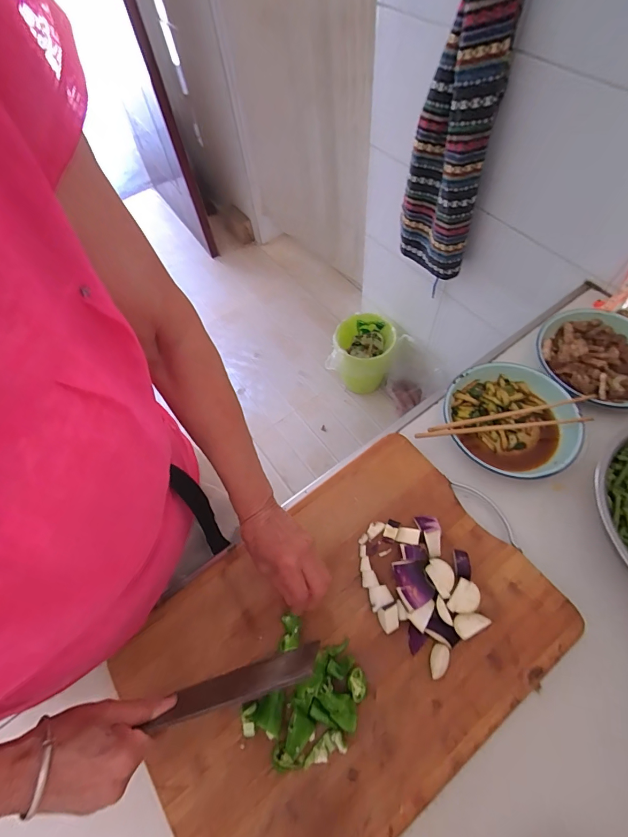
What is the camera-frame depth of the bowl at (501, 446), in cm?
58.1
